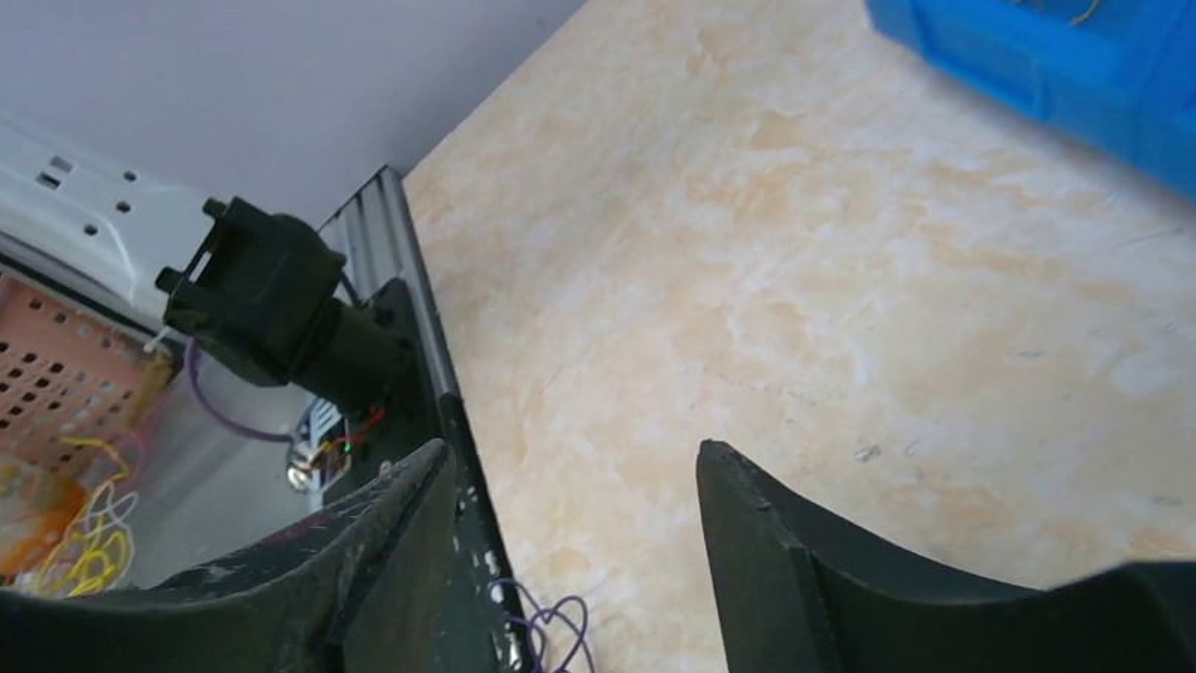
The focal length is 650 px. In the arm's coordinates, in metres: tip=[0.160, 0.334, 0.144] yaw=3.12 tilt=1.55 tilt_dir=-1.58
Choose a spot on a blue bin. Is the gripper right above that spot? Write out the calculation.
Blue bin: at (1121, 75)
Going straight down, the gripper lands at: (776, 607)
Offset right in the image ≈ 0.156 m
Offset up in the image ≈ 0.111 m
Image right, in the arm's axes = (cos(yaw), sin(yaw)) = (cos(3.12), sin(3.12)) = (-1.000, 0.022)
Image up, in the arm's axes = (-sin(yaw), cos(yaw)) = (-0.022, -1.000)
Move = offset right · image right + offset up · image up = 0.156 · (-1.000, 0.022) + 0.111 · (-0.022, -1.000) = (-0.158, -0.108) m
New position = tip + move = (0.160, 0.334) + (-0.158, -0.108) = (0.002, 0.226) m
Distance to move = √((-0.158)² + (-0.108)²) = 0.191 m
Lined up (within 0.02 m)? 0.191 ≥ 0.02, so no
